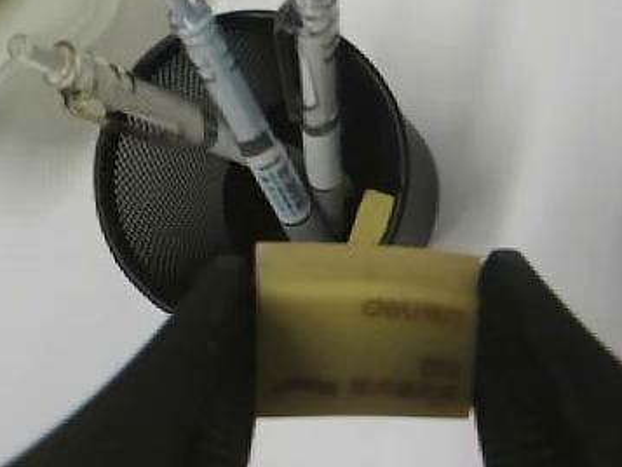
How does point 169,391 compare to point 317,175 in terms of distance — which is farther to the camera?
point 317,175

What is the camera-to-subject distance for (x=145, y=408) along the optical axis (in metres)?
0.08

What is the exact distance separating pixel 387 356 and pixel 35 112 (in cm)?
24.6

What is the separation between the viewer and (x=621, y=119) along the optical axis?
0.907ft

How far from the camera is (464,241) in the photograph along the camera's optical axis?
0.29 m

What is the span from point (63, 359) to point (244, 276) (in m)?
0.23

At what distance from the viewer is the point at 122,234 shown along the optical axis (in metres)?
0.23

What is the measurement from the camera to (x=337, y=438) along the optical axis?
296 millimetres

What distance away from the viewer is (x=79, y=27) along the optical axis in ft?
1.02

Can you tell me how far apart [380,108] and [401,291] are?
0.382ft

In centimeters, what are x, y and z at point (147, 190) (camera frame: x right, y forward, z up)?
(-4.6, 24.6, 1.2)

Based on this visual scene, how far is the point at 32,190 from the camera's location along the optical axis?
0.33 meters

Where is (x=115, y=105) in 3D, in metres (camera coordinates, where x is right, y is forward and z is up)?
(-0.047, 0.211, 0.031)

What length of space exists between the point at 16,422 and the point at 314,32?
0.20 meters

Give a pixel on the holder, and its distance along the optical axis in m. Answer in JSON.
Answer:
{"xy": [175, 213], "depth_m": 0.258}

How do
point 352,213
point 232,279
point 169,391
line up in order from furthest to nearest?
point 352,213 > point 232,279 > point 169,391

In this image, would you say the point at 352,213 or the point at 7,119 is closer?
the point at 352,213

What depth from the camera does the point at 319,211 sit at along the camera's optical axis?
25.8cm

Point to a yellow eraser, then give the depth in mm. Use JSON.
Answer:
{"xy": [366, 333], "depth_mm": 112}
